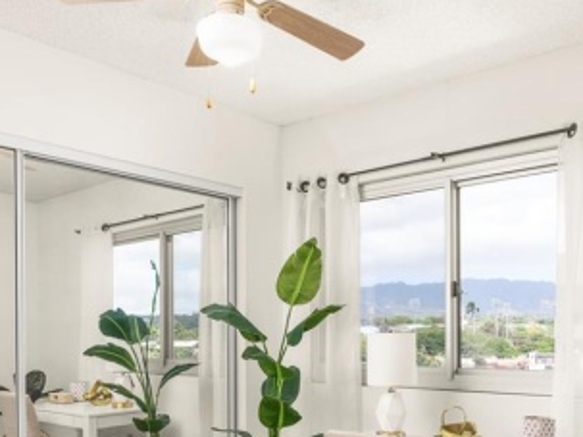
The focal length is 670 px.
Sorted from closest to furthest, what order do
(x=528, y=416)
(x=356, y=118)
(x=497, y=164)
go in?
1. (x=528, y=416)
2. (x=497, y=164)
3. (x=356, y=118)

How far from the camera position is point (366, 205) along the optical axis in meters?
3.81

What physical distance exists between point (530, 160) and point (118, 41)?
1.93 meters

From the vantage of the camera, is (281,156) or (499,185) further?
(281,156)

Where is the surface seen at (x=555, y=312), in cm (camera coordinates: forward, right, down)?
(284, 117, 42)

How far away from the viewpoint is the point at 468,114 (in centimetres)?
336

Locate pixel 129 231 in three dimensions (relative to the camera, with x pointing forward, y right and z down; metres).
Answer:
(3.45, -0.80, 0.10)

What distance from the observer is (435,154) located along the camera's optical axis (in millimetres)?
3397

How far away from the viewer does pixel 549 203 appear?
3.12 metres

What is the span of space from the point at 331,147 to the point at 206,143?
27.7 inches

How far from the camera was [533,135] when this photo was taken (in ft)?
10.0

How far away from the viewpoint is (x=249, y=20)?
6.96ft

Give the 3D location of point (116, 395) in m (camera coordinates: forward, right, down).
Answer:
(3.25, -0.85, 0.89)

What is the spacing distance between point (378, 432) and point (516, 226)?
1.23 m

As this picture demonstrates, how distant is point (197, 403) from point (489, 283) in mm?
1704

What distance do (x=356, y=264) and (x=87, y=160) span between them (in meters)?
1.44

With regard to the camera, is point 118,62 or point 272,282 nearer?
point 118,62

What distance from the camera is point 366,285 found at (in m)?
3.67

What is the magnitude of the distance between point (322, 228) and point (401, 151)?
63 cm

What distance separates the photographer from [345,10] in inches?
110

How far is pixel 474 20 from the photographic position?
284 centimetres

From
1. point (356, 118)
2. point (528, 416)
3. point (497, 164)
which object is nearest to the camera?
point (528, 416)
